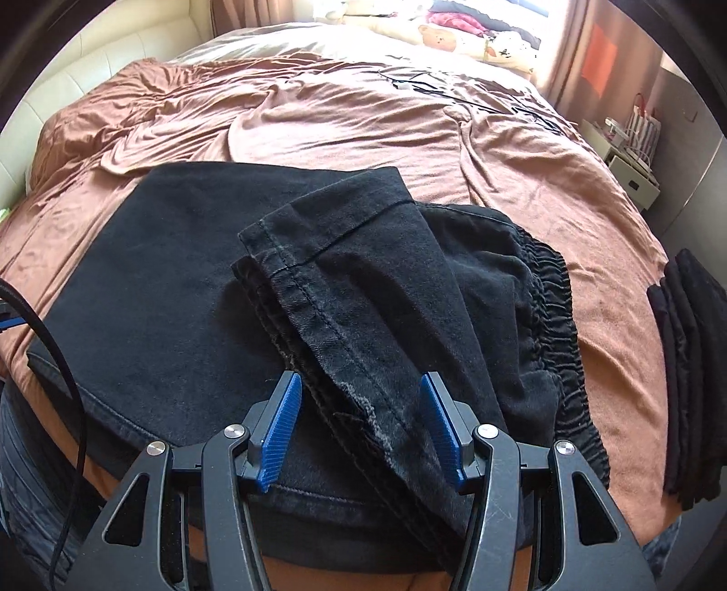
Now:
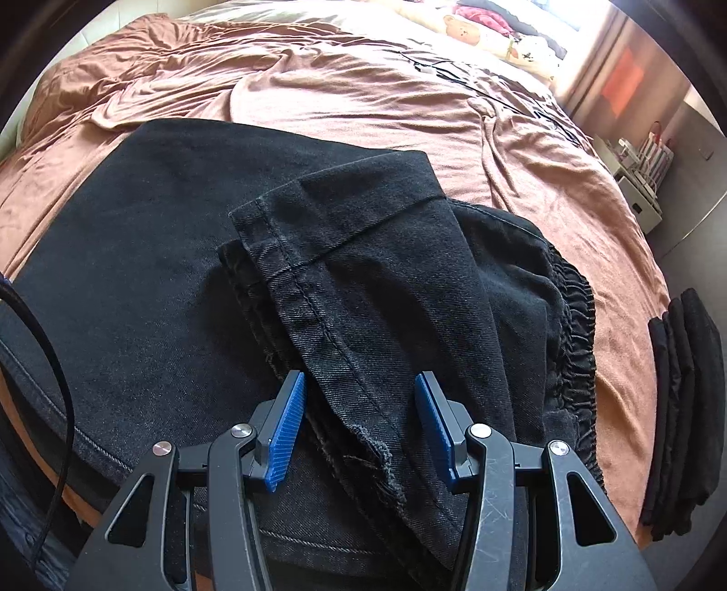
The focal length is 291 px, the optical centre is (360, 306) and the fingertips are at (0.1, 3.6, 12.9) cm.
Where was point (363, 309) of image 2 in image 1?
[348, 293]
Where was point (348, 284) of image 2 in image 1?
[335, 276]
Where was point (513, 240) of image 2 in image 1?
[481, 229]
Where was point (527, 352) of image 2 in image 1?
[496, 318]
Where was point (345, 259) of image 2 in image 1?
[331, 257]
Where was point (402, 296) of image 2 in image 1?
[379, 278]
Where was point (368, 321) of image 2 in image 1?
[353, 301]
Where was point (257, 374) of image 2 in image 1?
[266, 354]
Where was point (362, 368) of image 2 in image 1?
[349, 338]
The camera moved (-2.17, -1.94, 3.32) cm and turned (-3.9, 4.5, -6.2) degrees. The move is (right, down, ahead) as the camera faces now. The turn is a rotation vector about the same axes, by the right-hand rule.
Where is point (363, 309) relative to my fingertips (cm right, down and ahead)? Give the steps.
Same point in image 1: (348, 293)
Lens distortion: small
Corrected for the turn = (348, 293) rotated by (3.9, -4.5, 6.2) degrees = (327, 270)
Disparity in y = 270 − 309 = -39 px
Pixels from centre = 270 − 306 = -36 px
Depth = (focal length × move down − pixels from centre × move ahead) / disparity = (291 × (-1.94) − (-36) × 3.32) / (-39) = (-564.54 − (-119.52)) / (-39) = -445.02 / (-39) = 11.4 cm
Right of the camera = (x − centre x) × depth / focal length = (363 − 360) × 11.4 / 291 = 0.1 cm
Down from the camera = (y − centre y) × depth / focal length = (309 − 306) × 11.4 / 291 = 0.1 cm
Offset = (right, down, depth) − fingertips = (0.1, 0.1, 11.4) − (0.1, 3.6, 12.9) = (0.0, -3.5, -1.5) cm
Would the fingertips close on that exact spot? no
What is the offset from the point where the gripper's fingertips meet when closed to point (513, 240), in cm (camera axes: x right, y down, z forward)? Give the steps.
Same point in image 1: (481, 229)
Lens distortion: too large to triangulate
Depth by eye ≈ 17.8 cm
Right of the camera ≈ 10.6 cm
Down from the camera ≈ -4.6 cm
Offset = (right, down, depth) − fingertips = (10.6, -4.6, 17.8) − (0.1, 3.6, 12.9) = (10.5, -8.2, 4.9) cm
Would the fingertips close on that exact spot? no
